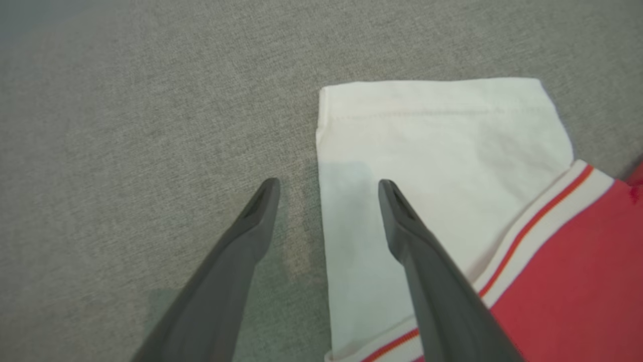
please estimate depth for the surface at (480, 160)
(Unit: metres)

~0.128 metres

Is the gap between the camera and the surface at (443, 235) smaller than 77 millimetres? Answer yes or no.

no

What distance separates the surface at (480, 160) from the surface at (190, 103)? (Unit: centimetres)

~15.6 centimetres

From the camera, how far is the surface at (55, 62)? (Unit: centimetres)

~13.4 centimetres

